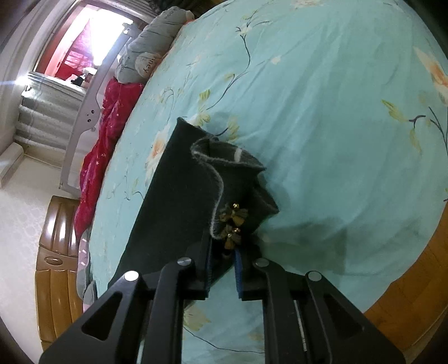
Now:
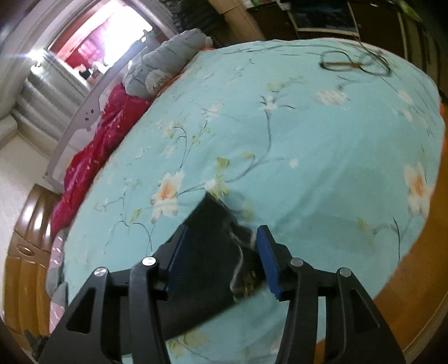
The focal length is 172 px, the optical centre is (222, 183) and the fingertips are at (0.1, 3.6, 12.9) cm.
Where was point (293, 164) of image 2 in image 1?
[275, 61]
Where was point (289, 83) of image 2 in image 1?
[261, 7]
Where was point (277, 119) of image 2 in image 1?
[253, 36]
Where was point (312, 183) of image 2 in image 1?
[304, 70]
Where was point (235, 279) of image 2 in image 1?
[214, 218]
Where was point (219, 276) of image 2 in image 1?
[204, 219]
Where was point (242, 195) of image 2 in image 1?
[224, 113]
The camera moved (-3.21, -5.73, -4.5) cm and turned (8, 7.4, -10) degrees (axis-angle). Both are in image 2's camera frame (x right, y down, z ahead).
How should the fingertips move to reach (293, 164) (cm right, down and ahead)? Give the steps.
Match in image 1: (275, 61)
Lens distortion: too large to triangulate
Depth by eye ≈ 17.6 cm
Right of the camera ≈ 7.7 cm
Down from the camera ≈ -2.0 cm
Offset = (right, down, depth) - fingertips = (7.7, -2.0, 17.6) - (0.1, 3.6, 12.9) = (7.6, -5.6, 4.7) cm
If I closed now, would that point be between the fingertips? no
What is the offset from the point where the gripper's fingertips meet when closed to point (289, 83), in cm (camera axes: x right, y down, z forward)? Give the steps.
Match in image 1: (261, 7)
Lens distortion: too large to triangulate
Depth by eye ≈ 23.8 cm
Right of the camera ≈ 11.2 cm
Down from the camera ≈ -16.8 cm
Offset = (right, down, depth) - fingertips = (11.2, -16.8, 23.8) - (0.1, 3.6, 12.9) = (11.1, -20.4, 10.9) cm
If I closed now, would that point be between the fingertips? no
